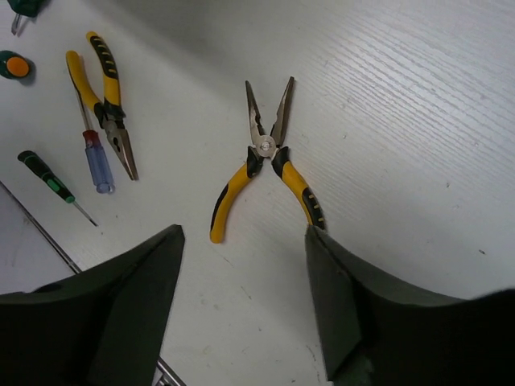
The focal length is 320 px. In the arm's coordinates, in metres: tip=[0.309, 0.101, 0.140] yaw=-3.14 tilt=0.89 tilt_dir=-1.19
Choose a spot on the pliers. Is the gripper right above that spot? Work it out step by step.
Pliers: at (265, 146)
Spot straight below the gripper: (309, 207)
Gap right in the picture: about -0.040 m
Gap up in the picture: about 0.050 m
Picture right, in the arm's axes = (cos(yaw), sin(yaw)) = (cos(-3.14), sin(-3.14)) = (-1.000, -0.002)
Picture up, in the arm's axes = (-sin(yaw), cos(yaw)) = (0.002, -1.000)
Move = gap right * picture right + gap up * picture up = -0.040 * (-1.000, -0.002) + 0.050 * (0.002, -1.000) = (0.040, -0.050) m
Target = tip + move = (0.309, 0.101) + (0.040, -0.050) = (0.349, 0.051) m
Length of the move = sqrt(0.040^2 + (-0.050)^2) = 0.064 m
Lined up (within 0.02 m)? 0.064 >= 0.02, so no
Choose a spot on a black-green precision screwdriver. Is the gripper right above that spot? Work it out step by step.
Black-green precision screwdriver: at (27, 157)
Spot straight below the gripper: (309, 207)
Gap right in the picture: about -0.372 m
Gap up in the picture: about 0.046 m
Picture right, in the arm's axes = (cos(yaw), sin(yaw)) = (cos(-3.14), sin(-3.14)) = (-1.000, -0.002)
Picture up, in the arm's axes = (-sin(yaw), cos(yaw)) = (0.002, -1.000)
Move = gap right * picture right + gap up * picture up = -0.372 * (-1.000, -0.002) + 0.046 * (0.002, -1.000) = (0.372, -0.045) m
Target = tip + move = (0.309, 0.101) + (0.372, -0.045) = (0.681, 0.056) m
Length of the move = sqrt(0.372^2 + (-0.045)^2) = 0.375 m
Lined up (within 0.02 m)? 0.375 >= 0.02, so no
